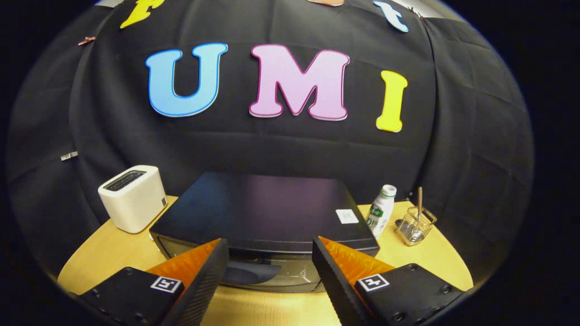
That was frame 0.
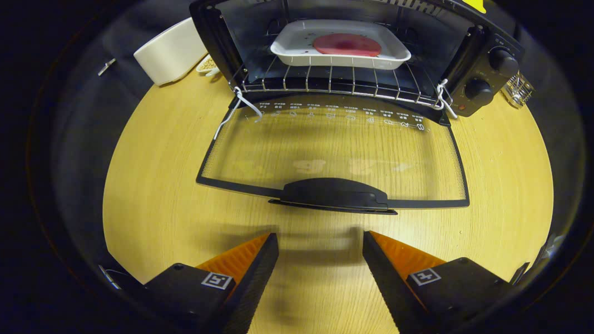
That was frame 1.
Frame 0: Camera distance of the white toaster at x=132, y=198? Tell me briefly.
The camera is 344mm from the white toaster at x=132, y=198.

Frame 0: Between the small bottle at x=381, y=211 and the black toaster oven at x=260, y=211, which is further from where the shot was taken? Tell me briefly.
the small bottle

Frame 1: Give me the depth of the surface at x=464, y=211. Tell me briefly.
Close to 145mm.

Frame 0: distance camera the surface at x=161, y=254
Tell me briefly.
311mm.

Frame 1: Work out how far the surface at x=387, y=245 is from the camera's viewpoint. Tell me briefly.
110mm or so.

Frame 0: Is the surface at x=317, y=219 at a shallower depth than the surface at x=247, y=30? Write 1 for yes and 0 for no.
1

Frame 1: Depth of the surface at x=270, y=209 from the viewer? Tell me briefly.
The depth is 186mm.

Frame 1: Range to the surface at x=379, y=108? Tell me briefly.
Somewhere near 208mm.

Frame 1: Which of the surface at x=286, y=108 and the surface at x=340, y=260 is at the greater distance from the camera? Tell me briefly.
The surface at x=286, y=108, by depth.

